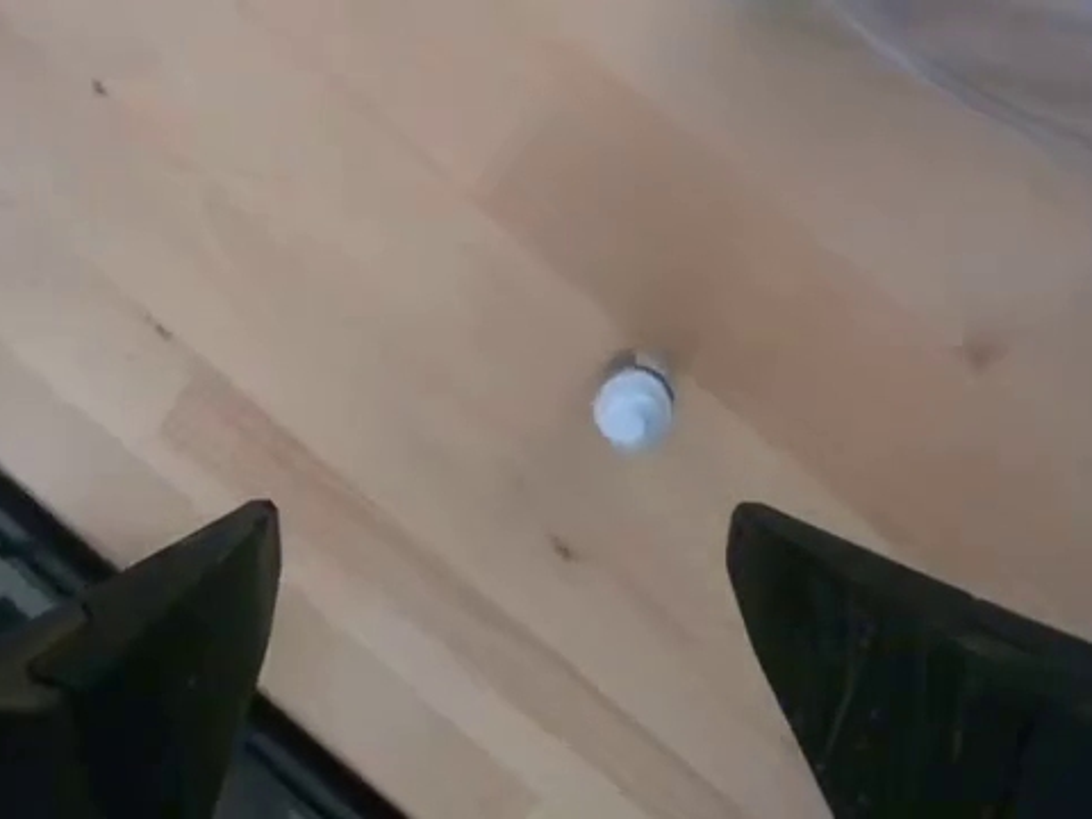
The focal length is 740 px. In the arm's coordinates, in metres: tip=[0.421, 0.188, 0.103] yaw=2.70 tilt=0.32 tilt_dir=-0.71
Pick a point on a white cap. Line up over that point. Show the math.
White cap: at (631, 401)
Spot straight below the gripper: (588, 402)
Gap right in the image ~ 0.011 m
Gap up in the image ~ 0.003 m
Image right, in the arm's axes = (cos(yaw), sin(yaw)) = (cos(2.70), sin(2.70)) = (-0.904, 0.427)
Image up, in the arm's axes = (-sin(yaw), cos(yaw)) = (-0.427, -0.904)
Move = gap right * image right + gap up * image up = 0.011 * (-0.904, 0.427) + 0.003 * (-0.427, -0.904) = (-0.011, 0.002) m
Target = tip + move = (0.421, 0.188) + (-0.011, 0.002) = (0.410, 0.190) m
Distance to move = sqrt((-0.011)**2 + 0.002**2) = 0.011 m
Lined up already (within 0.02 m)? 0.011 < 0.02, so yes
